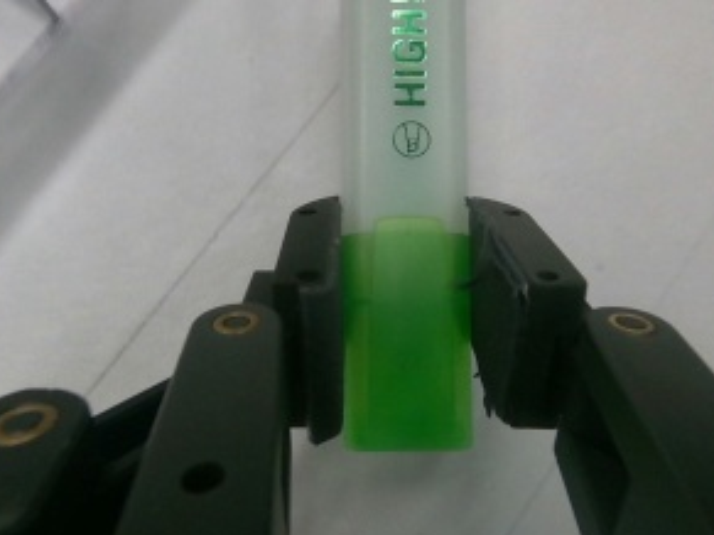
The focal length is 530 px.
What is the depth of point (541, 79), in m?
0.131
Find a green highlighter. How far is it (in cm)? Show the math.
Location: (406, 185)
Endpoints: (342, 226), (464, 224)
Span in the image = √((464 - 342)² + (226 - 224)²) = 122 px
Actual span ≈ 2.2 cm
Depth = focal length · actual span / span in the image = 530 · 2.2 / 122 = 9.6 cm
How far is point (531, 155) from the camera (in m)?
0.128
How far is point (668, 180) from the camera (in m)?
0.128
